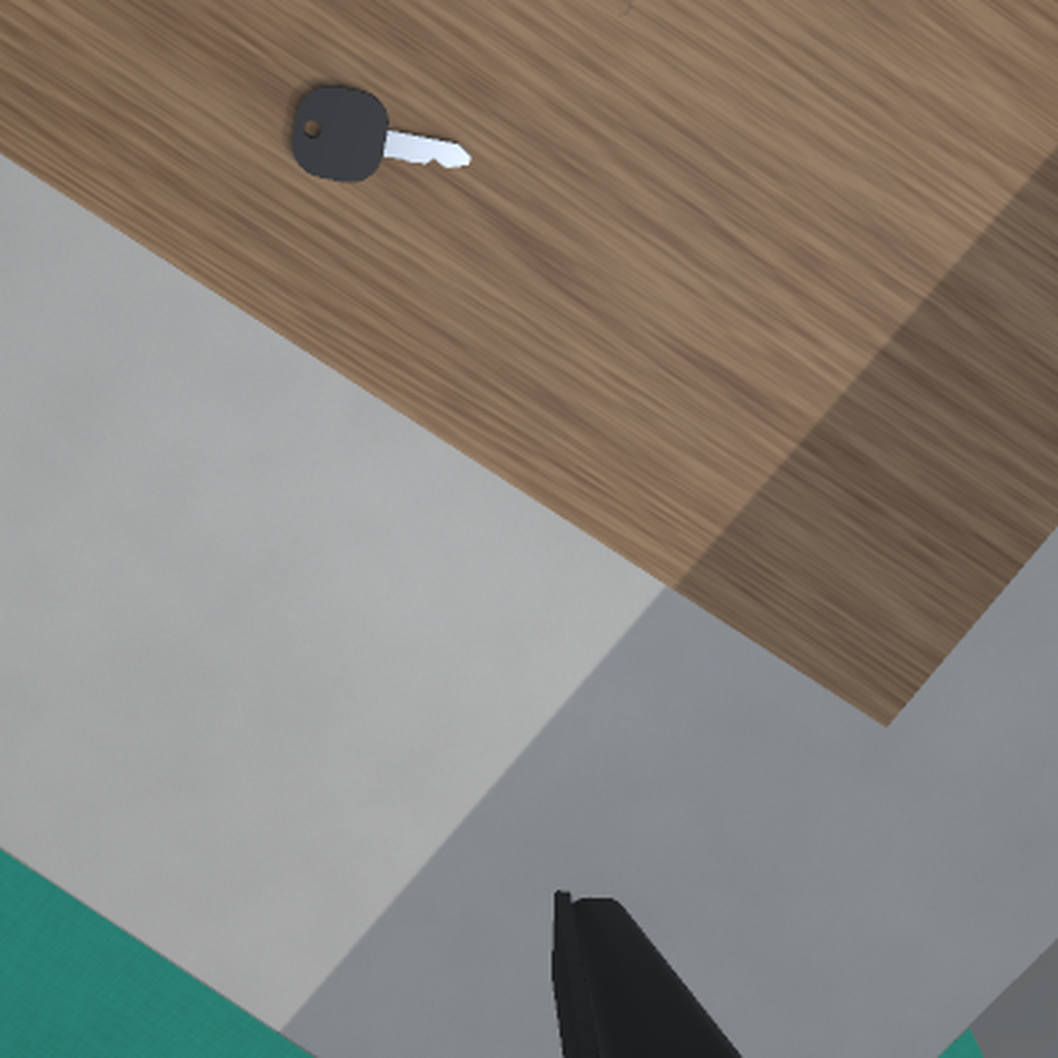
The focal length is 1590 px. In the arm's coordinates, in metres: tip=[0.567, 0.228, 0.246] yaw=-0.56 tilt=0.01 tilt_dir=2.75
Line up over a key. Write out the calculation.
Key: at (358, 137)
Where the gripper would land: (320, 176)
Gap right in the picture ~ 0.008 m
Gap up in the picture ~ 0.010 m
Picture right, in the arm's axes = (cos(yaw), sin(yaw)) = (cos(-0.56), sin(-0.56)) = (0.847, -0.531)
Picture up, in the arm's axes = (-sin(yaw), cos(yaw)) = (0.531, 0.847)
Move = gap right * picture right + gap up * picture up = 0.008 * (0.847, -0.531) + 0.010 * (0.531, 0.847) = (0.012, 0.004) m
Goal = tip + move = (0.567, 0.228) + (0.012, 0.004) = (0.579, 0.232) m
Length of the move = sqrt(0.012**2 + 0.004**2) = 0.013 m
Lined up already (within 0.02 m)? 0.013 < 0.02, so yes
